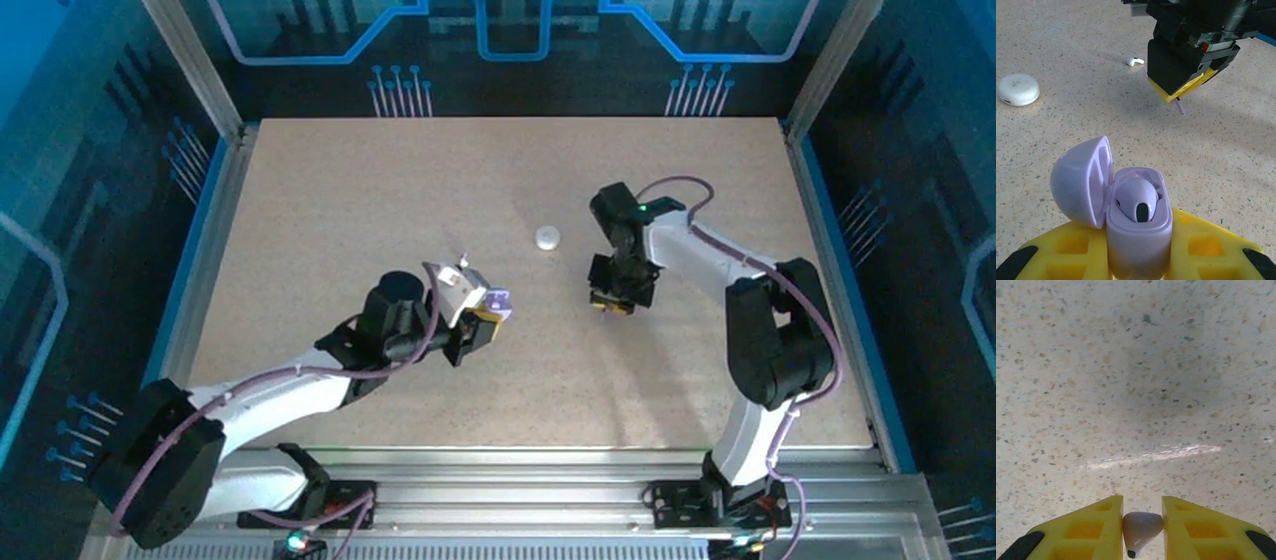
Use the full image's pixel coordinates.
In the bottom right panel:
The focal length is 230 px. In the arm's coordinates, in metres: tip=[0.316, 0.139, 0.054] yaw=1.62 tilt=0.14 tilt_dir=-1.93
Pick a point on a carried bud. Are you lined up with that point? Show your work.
Carried bud: at (1140, 528)
Where the gripper would land: (1143, 507)
Offset right in the picture ≈ 0.000 m
Offset up in the picture ≈ -0.005 m
Picture right, in the arm's axes = (cos(yaw), sin(yaw)) = (cos(1.62), sin(1.62)) = (-0.049, 0.999)
Picture up, in the arm's axes = (-sin(yaw), cos(yaw)) = (-0.999, -0.049)
Move = offset right · picture right + offset up · picture up = 0.000 · (-0.049, 0.999) + (-0.005) · (-0.999, -0.049) = (0.005, 0.000) m
Target = tip + move = (0.316, 0.139) + (0.005, 0.000) = (0.321, 0.139) m
Distance to move = √(0.005² + 0.000²) = 0.005 m
Lined up (within 0.02 m)? 0.005 < 0.02, so yes
